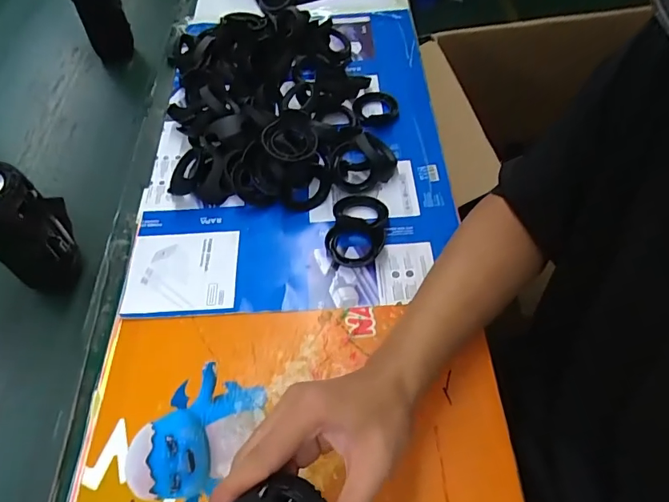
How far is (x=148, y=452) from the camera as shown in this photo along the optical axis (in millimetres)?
418

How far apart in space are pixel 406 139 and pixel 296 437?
42.6 cm

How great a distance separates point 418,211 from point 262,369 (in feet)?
0.823

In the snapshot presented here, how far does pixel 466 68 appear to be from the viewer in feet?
2.969

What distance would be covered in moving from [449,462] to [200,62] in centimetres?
61.3

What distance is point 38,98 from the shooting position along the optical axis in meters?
0.807

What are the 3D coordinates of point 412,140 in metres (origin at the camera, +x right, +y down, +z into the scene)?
(0.102, -0.145, 0.619)

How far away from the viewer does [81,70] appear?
0.821m

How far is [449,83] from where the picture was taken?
90.2 cm

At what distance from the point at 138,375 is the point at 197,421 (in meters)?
0.083

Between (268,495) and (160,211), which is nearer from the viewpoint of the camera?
(268,495)

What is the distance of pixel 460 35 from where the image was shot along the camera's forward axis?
87.2cm

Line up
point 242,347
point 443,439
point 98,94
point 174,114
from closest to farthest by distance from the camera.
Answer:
1. point 443,439
2. point 242,347
3. point 174,114
4. point 98,94

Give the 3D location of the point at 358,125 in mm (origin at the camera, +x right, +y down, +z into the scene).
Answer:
(31, -165, 619)

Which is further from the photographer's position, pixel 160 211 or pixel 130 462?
pixel 160 211

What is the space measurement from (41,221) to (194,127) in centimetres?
22.1

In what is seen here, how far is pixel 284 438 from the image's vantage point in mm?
310

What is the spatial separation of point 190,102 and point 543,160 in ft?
1.550

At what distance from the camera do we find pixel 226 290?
0.507 meters

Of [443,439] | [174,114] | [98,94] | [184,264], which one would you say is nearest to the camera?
[443,439]

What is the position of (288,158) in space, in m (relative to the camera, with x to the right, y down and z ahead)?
(-0.052, -0.103, 0.528)

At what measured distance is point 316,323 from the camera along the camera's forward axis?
1.578 feet

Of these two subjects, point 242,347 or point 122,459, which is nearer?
point 122,459
